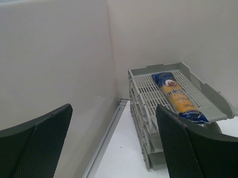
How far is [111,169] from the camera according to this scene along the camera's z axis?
53.9cm

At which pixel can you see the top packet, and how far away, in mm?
[178, 98], 455 mm

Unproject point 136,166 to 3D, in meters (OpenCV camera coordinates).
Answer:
(0.064, 0.283, 0.537)

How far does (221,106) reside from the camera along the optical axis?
0.434 m

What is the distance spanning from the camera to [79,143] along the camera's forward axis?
522 mm

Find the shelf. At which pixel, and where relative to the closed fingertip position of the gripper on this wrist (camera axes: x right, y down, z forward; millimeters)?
[156,67], offset (174, -118, 505)

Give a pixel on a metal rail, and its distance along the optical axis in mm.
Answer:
[108, 141], 666 mm

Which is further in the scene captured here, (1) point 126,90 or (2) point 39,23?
(1) point 126,90

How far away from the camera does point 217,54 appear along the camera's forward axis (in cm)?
59.0

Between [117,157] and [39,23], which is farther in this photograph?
[117,157]

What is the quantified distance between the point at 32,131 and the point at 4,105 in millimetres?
233

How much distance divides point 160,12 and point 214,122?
45.3 cm

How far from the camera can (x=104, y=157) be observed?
58.3 cm

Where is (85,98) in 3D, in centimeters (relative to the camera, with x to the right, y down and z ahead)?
(-12.2, 3.1, 52.4)

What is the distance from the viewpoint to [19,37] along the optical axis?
0.270m

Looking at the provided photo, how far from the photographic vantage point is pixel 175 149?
93 millimetres

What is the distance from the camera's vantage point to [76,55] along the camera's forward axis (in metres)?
0.450

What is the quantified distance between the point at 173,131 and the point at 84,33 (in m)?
0.460

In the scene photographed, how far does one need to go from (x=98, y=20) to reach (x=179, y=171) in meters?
0.580

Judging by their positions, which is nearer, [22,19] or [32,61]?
[22,19]
